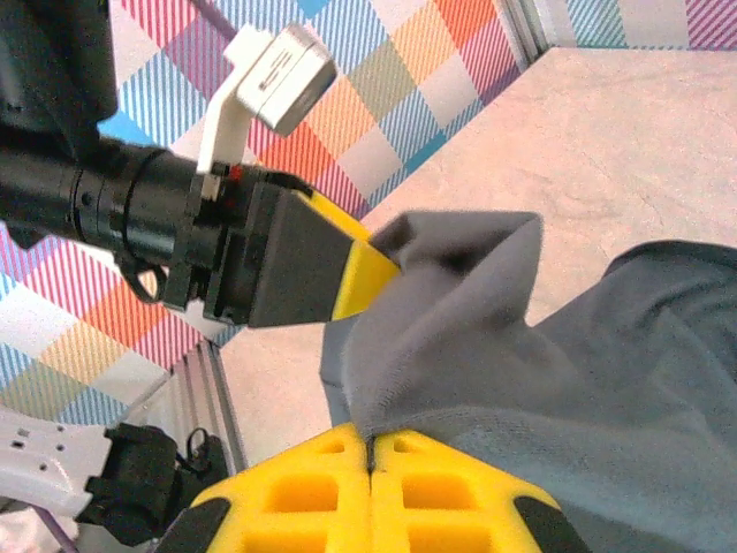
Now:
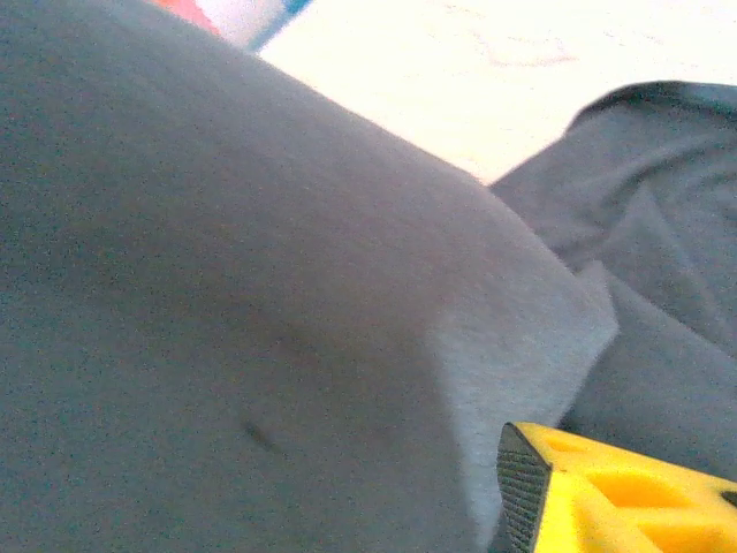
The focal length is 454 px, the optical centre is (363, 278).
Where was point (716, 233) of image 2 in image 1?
[717, 346]
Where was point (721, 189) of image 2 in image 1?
[720, 315]
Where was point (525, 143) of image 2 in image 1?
[578, 280]
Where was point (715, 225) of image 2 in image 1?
[716, 341]
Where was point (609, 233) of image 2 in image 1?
[638, 346]
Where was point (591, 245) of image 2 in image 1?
[625, 355]
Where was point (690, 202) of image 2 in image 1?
[698, 324]
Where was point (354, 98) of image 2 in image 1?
hidden
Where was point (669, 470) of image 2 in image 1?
on the gripper
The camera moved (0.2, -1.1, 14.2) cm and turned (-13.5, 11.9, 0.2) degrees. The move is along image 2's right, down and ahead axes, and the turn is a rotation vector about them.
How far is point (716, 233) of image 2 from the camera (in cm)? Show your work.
In image 1: (717, 346)
Lens distortion: small
With the camera's turn undone = (717, 346) rotated by (13.5, -11.9, -0.2) degrees = (583, 235)
Shift in x = 583 - 716 = -133 px
Pixels from centre = 583 - 363 = 220 px
Depth = (focal length * move right - pixels from centre * move ahead) / shift = (454 * 0.2 - 220 * 14.2) / (-133) = (90.8 - 3124) / (-133) = -3033.2 / (-133) = 22.8 cm
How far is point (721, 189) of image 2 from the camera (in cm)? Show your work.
In image 1: (720, 315)
Lens distortion: small
With the camera's turn undone = (720, 315) rotated by (13.5, -11.9, -0.2) degrees = (589, 208)
Shift in x = 589 - 721 = -132 px
Pixels from centre = 589 - 363 = 226 px
Depth = (focal length * move right - pixels from centre * move ahead) / shift = (454 * 0.2 - 226 * 14.2) / (-132) = (90.8 - 3209.2) / (-132) = -3118.4 / (-132) = 23.6 cm
